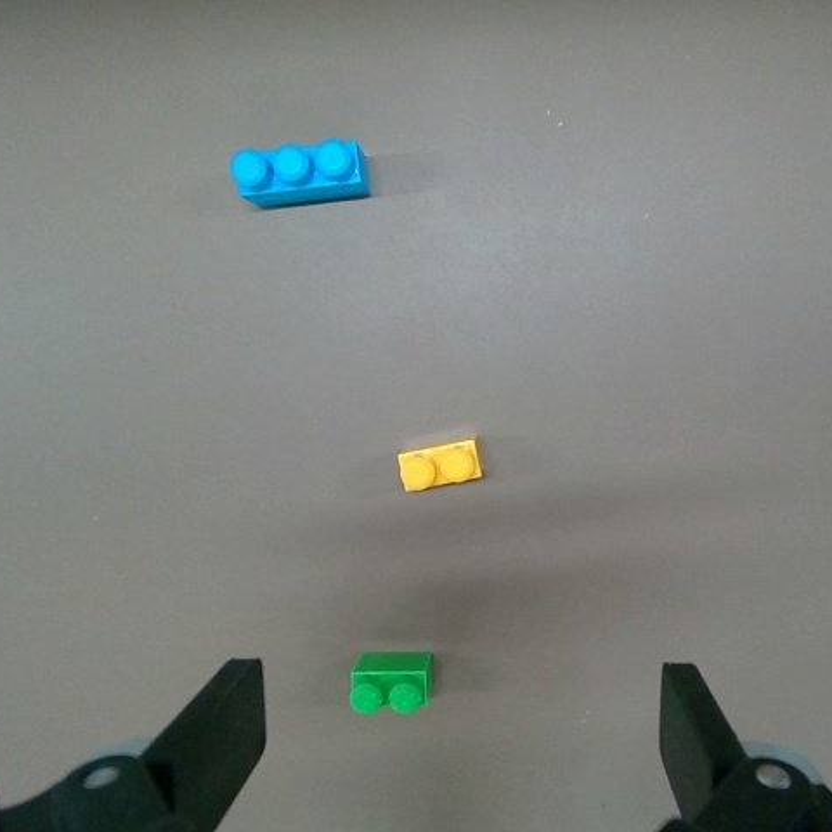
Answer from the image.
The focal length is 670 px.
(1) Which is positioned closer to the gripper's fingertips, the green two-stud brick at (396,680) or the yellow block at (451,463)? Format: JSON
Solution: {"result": "yellow block"}
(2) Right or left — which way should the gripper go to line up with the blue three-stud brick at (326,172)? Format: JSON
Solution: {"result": "left"}
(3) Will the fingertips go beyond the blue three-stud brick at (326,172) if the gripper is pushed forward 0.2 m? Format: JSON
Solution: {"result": false}
